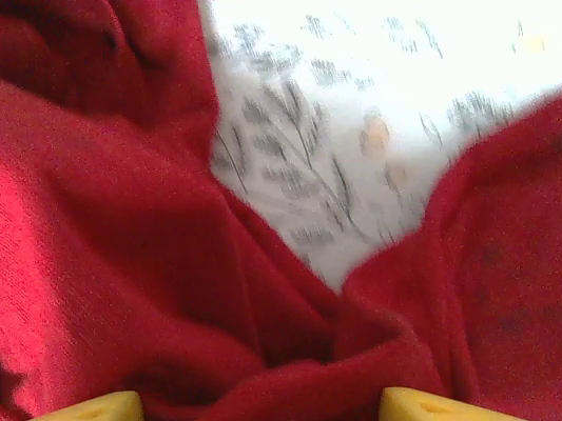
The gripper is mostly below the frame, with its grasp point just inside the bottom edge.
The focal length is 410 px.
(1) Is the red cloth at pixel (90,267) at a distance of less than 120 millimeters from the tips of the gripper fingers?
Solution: Yes
